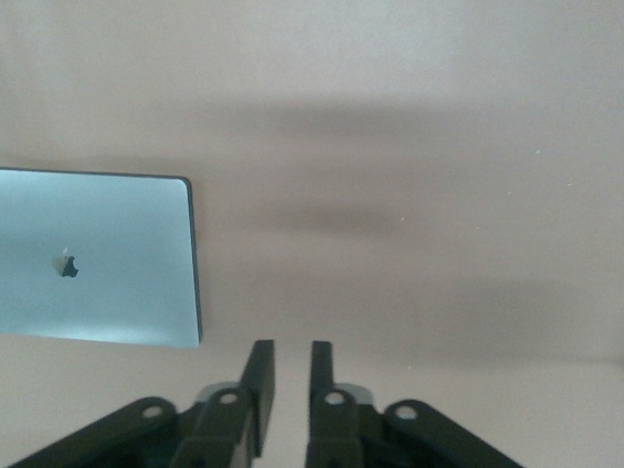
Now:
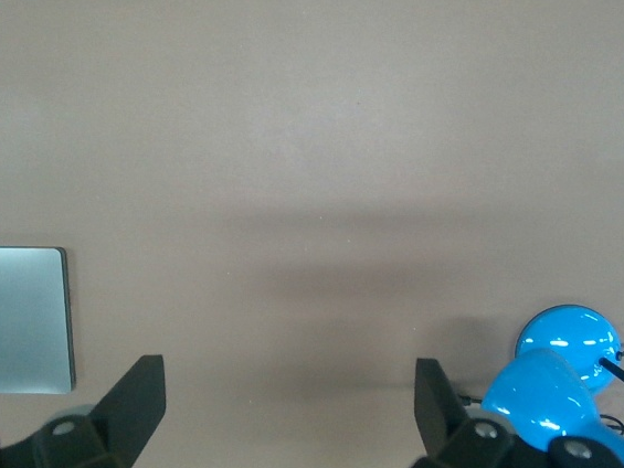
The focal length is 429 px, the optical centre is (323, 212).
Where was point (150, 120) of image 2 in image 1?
[314, 1]
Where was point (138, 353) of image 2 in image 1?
[278, 307]
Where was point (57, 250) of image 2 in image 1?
[181, 180]
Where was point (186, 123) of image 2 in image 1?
[365, 6]
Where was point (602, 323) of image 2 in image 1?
out of view
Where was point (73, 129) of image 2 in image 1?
[202, 12]
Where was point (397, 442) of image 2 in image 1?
[575, 417]
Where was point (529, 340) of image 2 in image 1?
out of view
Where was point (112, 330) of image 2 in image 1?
[247, 280]
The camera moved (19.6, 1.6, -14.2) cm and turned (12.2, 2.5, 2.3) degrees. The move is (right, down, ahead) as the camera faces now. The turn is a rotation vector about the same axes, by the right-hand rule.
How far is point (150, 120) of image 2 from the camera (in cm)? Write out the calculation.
Match in image 1: (314, 1)
Lens distortion: small
Without the rotation = (314, 1) rotated by (-12.2, -2.5, -2.3) degrees = (290, 106)
Shift in x = 290 - 150 = 140 px
Pixels from centre = 290 - 323 = -33 px
Depth = (focal length * move right - pixels from centre * move ahead) / shift = (429 * 19.6 - (-33) * (-14.2)) / 140 = (8408.4 - 468.6) / 140 = 7939.8 / 140 = 56.7 cm
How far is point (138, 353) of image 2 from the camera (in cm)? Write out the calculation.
Match in image 1: (278, 307)
Lens distortion: small
Without the rotation = (278, 307) rotated by (-12.2, -2.5, -2.3) degrees = (261, 412)
Shift in x = 261 - 138 = 123 px
Pixels from centre = 261 - 323 = -62 px
Depth = (focal length * move right - pixels from centre * move ahead) / shift = (429 * 19.6 - (-62) * (-14.2)) / 123 = (8408.4 - 880.4) / 123 = 7528 / 123 = 61.2 cm
